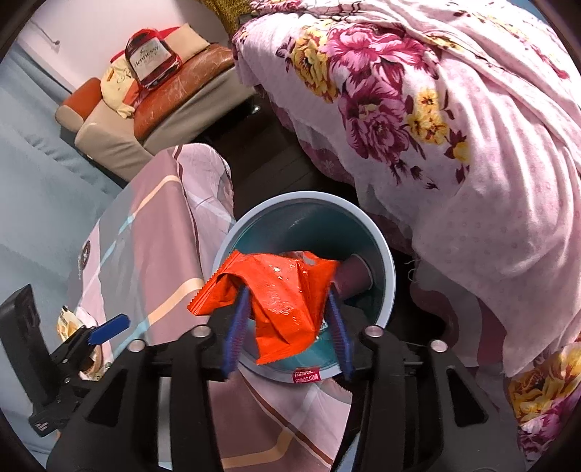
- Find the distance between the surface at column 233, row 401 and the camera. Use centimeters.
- 17.3 centimeters.
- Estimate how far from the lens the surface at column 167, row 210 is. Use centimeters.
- 30.4 centimeters.
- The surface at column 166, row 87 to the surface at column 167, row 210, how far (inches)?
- 40.4 inches.
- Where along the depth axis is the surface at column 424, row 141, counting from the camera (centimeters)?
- 15.9 centimeters.
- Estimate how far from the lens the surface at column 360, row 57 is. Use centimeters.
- 18.2 centimeters.
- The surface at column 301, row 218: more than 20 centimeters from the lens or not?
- Yes.
